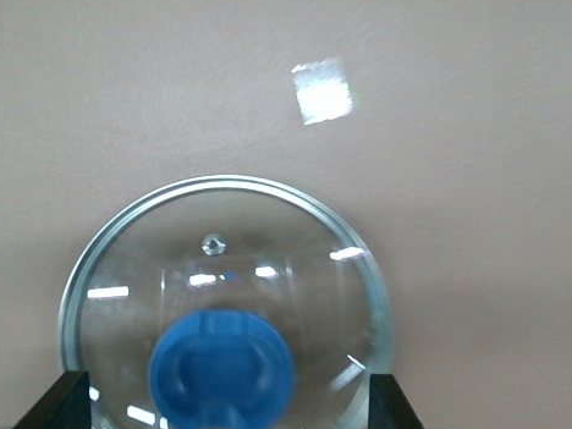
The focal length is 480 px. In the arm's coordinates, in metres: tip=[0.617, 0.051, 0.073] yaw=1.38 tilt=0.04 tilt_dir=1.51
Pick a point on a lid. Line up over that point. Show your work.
Lid: at (226, 314)
Spot straight below the gripper: (234, 343)
Offset right in the picture ≈ -0.003 m
Offset up in the picture ≈ 0.011 m
Picture right, in the arm's axes = (cos(yaw), sin(yaw)) = (cos(1.38), sin(1.38)) = (0.190, 0.982)
Picture up, in the arm's axes = (-sin(yaw), cos(yaw)) = (-0.982, 0.190)
Move = offset right × picture right + offset up × picture up = -0.003 × (0.190, 0.982) + 0.011 × (-0.982, 0.190) = (-0.011, -0.001) m
Target = tip + move = (0.617, 0.051) + (-0.011, -0.001) = (0.606, 0.050) m
Length of the move = √((-0.011)² + (-0.001)²) = 0.011 m
Lined up to begin with (within 0.02 m)? 0.011 < 0.02, so yes
